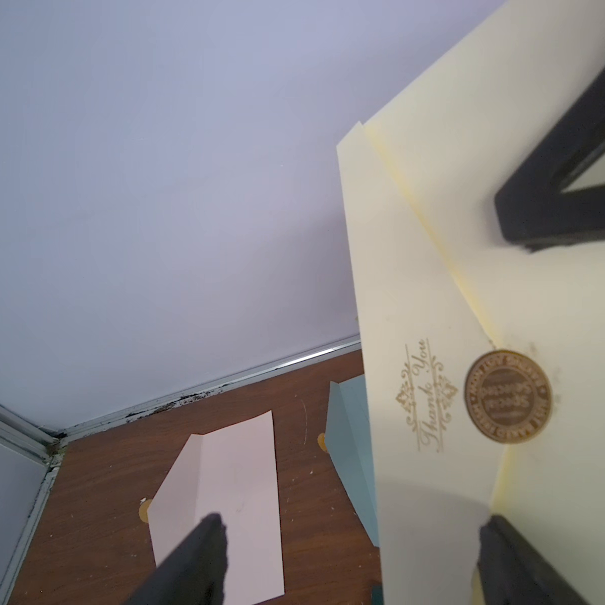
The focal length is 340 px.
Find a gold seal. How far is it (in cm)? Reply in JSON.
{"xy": [508, 396], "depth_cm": 9.3}
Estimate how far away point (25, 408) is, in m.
0.525
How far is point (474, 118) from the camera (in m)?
0.111
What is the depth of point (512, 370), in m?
0.093
